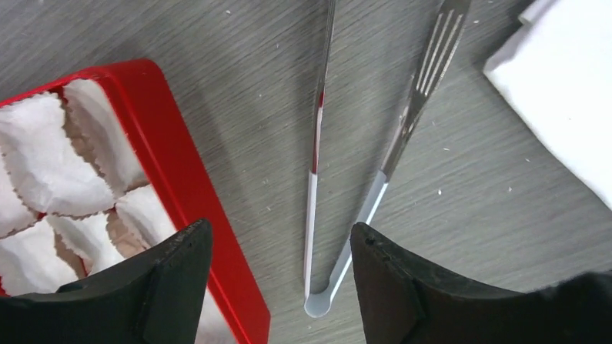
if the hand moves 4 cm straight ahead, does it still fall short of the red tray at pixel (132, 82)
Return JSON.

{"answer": true}

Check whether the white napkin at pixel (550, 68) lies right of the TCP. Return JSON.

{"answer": true}

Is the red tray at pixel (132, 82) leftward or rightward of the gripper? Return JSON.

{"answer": "left"}

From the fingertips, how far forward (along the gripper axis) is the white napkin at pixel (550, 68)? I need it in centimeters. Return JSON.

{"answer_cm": 8.4}

